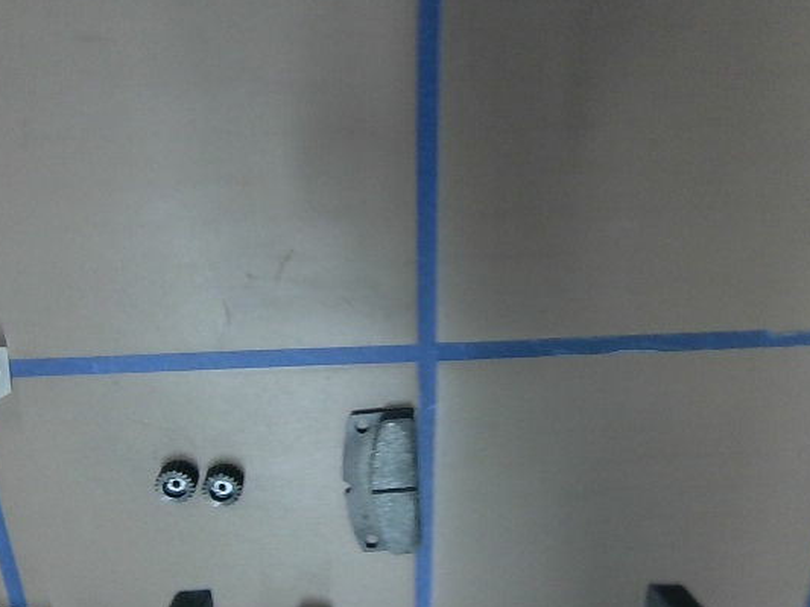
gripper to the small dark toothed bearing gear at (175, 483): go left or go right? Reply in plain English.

To grasp the small dark toothed bearing gear at (175, 483), the jaws have to slide left.

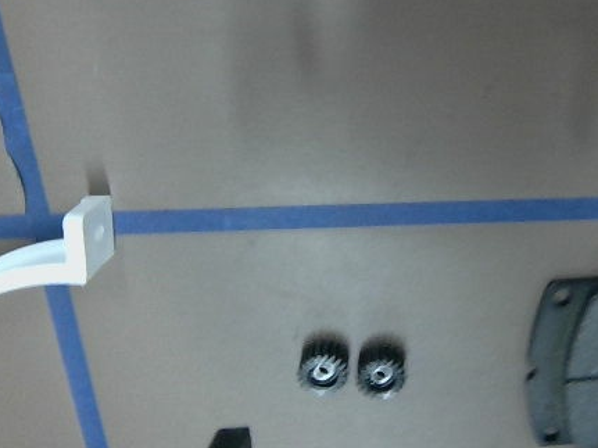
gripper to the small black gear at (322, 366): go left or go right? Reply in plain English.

To grasp the small black gear at (322, 366), the jaws have to slide left.

